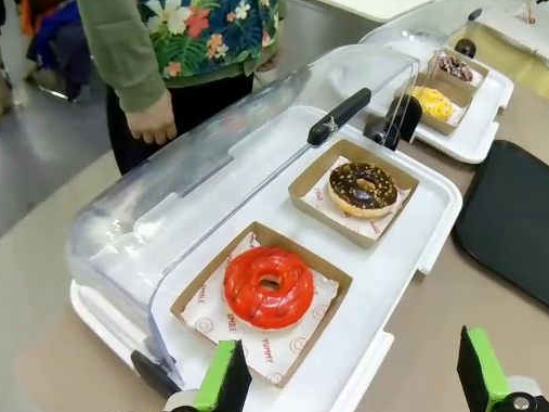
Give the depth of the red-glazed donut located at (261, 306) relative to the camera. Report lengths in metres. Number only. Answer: 0.374
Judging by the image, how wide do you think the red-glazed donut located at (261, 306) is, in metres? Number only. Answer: 0.091
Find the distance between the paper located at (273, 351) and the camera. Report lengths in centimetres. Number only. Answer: 37.7
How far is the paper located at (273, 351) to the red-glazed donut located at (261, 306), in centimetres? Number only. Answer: 4.9
